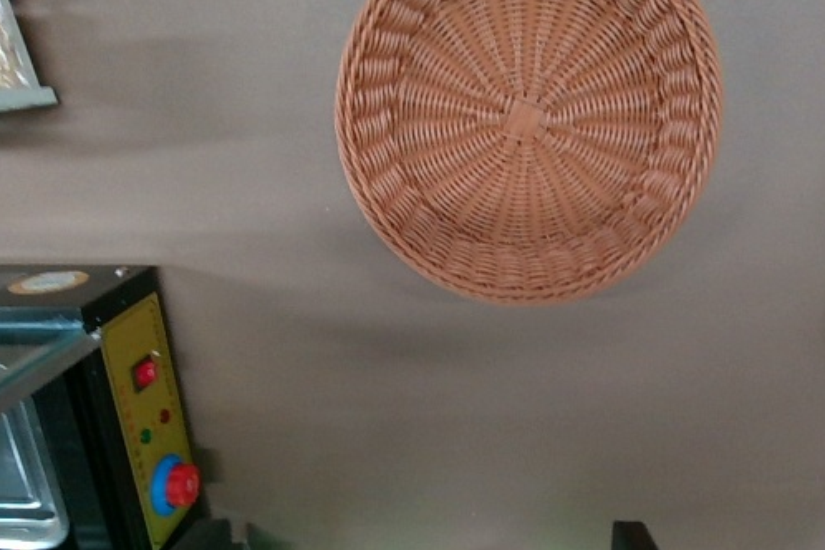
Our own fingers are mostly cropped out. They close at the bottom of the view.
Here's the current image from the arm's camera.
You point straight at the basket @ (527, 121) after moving 5.8 cm right and 15.7 cm up.
